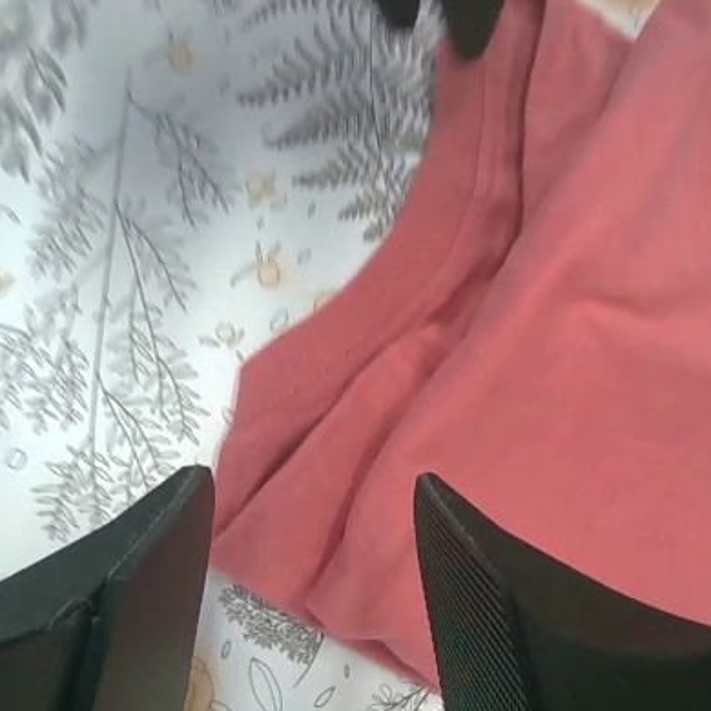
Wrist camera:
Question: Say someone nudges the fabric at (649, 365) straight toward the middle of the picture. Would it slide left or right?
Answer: left

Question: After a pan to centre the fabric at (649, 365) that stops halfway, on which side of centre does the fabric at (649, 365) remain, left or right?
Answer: right

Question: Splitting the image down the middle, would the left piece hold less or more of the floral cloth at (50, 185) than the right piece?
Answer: more

